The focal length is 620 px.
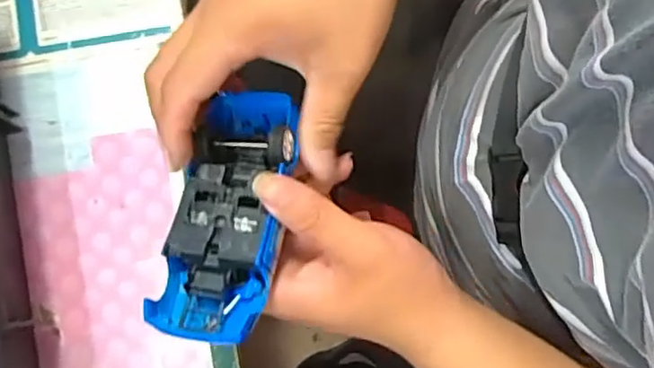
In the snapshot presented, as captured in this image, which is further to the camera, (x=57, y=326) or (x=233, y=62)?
(x=57, y=326)

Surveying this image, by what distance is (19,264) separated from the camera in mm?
388

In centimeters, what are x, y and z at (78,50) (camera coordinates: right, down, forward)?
(-16.7, -9.0, 41.5)

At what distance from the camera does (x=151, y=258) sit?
0.393 metres

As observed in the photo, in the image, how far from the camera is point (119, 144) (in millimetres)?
406

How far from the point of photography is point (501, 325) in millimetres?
338

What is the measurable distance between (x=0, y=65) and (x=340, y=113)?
0.256 meters

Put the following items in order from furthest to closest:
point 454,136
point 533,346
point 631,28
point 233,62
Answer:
point 454,136 → point 533,346 → point 233,62 → point 631,28

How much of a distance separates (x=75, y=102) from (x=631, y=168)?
0.336 meters

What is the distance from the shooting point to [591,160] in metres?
0.281

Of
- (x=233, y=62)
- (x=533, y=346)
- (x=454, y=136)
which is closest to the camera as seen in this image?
(x=233, y=62)

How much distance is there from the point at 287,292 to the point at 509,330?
0.127 metres

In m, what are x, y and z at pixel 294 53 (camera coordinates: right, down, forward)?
(-0.015, -0.061, 0.288)

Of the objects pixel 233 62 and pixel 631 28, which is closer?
pixel 631 28

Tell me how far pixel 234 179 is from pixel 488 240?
0.157m

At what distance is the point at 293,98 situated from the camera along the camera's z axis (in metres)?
0.322

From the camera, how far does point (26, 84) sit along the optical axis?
0.412 metres

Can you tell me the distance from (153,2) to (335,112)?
0.623 ft

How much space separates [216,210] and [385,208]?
322mm

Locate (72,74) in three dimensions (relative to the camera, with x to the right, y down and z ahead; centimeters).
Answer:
(-17.1, -7.3, 41.3)

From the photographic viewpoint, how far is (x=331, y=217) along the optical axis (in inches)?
11.49

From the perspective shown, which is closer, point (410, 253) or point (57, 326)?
point (410, 253)

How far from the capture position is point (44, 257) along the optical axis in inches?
15.57
